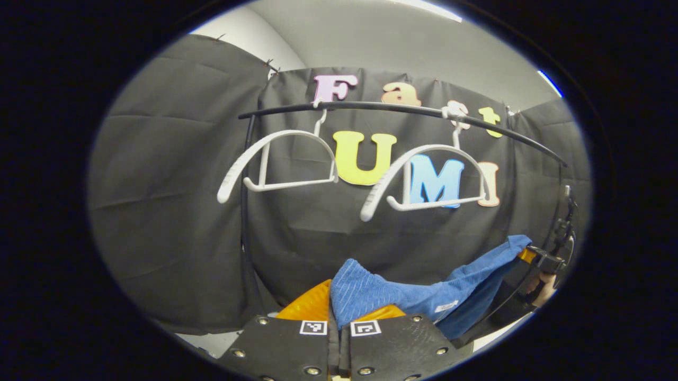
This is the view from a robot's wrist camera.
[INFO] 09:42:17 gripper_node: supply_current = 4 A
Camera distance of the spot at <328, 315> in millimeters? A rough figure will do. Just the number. 81
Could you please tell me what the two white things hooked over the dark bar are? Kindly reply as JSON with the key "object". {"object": "clothes hangers"}
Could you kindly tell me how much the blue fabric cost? Sorry, the photo can't show its price.
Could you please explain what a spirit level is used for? A spirit level is used to check whether a surface is perfectly horizontal or vertical.
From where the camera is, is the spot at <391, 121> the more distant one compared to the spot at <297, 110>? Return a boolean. true
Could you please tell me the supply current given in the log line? It is 4 A.
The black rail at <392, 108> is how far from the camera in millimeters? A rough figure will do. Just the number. 279
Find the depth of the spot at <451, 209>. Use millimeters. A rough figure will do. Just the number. 797
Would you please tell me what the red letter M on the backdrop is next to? The letter M is actually blue, and it is next to the letter I.
